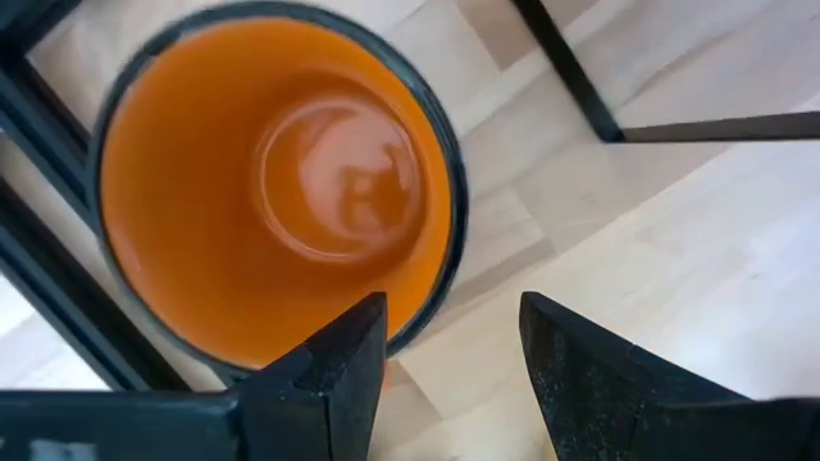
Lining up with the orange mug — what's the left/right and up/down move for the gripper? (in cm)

left by 7.6 centimeters and up by 0.3 centimeters

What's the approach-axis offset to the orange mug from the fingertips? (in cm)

9.8 centimeters

